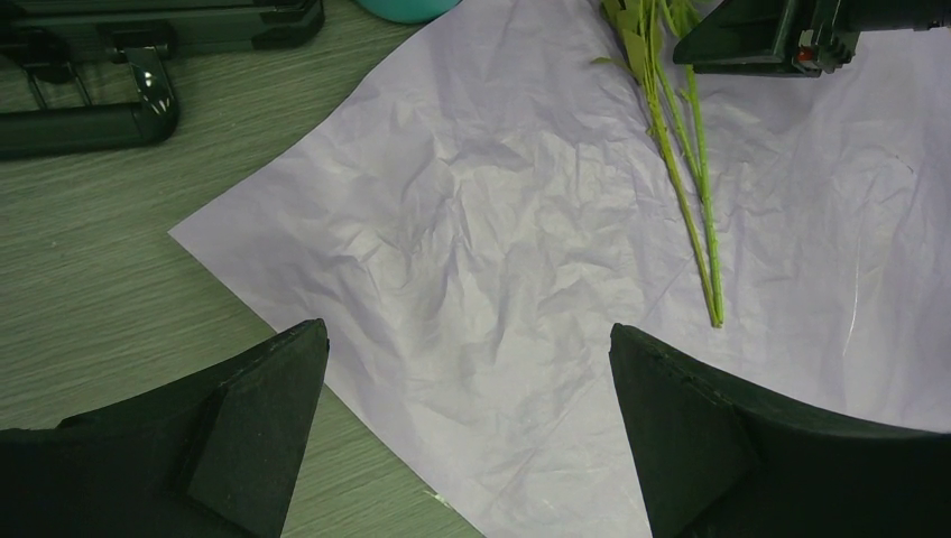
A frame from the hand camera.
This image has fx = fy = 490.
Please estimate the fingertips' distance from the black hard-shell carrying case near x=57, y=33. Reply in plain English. Looks like 12.0 inches.
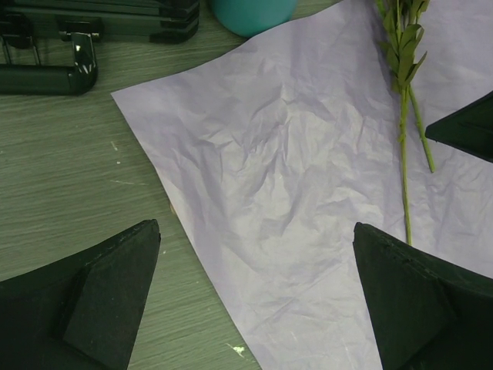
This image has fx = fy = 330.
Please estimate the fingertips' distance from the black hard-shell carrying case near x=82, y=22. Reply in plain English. Looks like 10.7 inches.
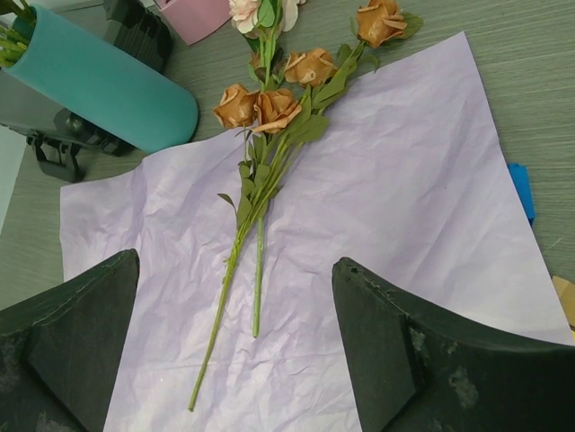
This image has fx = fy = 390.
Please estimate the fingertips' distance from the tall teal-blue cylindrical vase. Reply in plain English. Looks like 13.1 inches.
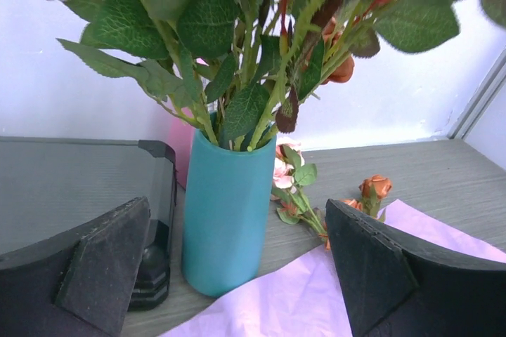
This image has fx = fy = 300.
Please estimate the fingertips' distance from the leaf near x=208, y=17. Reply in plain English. Looks like 3.7 inches.
